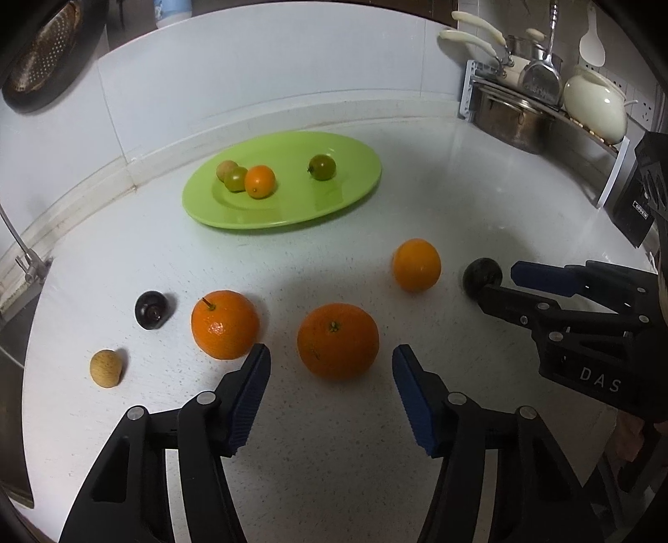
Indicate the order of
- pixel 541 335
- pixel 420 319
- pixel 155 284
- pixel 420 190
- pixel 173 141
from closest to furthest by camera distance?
pixel 541 335
pixel 420 319
pixel 155 284
pixel 420 190
pixel 173 141

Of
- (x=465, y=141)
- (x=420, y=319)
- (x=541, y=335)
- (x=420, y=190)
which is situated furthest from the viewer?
(x=465, y=141)

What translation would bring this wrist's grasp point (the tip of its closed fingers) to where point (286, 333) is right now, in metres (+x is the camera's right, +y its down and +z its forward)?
(-0.027, -0.004, 0.021)

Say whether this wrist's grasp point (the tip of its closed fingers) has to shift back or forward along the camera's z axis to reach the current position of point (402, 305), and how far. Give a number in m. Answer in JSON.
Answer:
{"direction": "forward", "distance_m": 0.032}

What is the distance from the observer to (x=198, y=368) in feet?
0.449

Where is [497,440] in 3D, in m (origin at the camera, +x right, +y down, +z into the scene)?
(0.050, 0.047, 0.054)

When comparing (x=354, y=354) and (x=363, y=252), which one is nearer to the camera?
(x=354, y=354)

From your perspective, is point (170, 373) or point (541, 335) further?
point (170, 373)

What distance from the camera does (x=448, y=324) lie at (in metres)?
0.151

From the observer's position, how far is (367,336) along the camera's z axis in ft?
0.389

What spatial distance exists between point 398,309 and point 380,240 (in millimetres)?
65

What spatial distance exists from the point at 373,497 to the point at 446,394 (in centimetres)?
7.2

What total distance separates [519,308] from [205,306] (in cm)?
16.4

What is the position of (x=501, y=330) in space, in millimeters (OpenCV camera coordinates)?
(117, 32, 146)

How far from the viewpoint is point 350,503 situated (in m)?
0.090

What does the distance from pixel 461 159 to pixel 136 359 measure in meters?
0.442

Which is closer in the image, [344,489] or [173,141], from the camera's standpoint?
[344,489]

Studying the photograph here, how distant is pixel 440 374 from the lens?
131 mm

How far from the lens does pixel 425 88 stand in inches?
16.29

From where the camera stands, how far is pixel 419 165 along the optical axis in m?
0.288

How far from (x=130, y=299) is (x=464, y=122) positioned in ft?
2.292

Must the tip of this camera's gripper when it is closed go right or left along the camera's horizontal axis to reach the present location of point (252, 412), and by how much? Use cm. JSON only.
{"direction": "left", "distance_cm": 2.9}

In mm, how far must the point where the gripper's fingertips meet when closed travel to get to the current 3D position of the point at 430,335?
64

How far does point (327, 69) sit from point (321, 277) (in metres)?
0.386

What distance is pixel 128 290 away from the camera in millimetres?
177

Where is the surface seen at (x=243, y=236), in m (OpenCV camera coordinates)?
(-0.076, -0.040, 0.209)

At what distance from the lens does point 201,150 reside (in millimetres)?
329
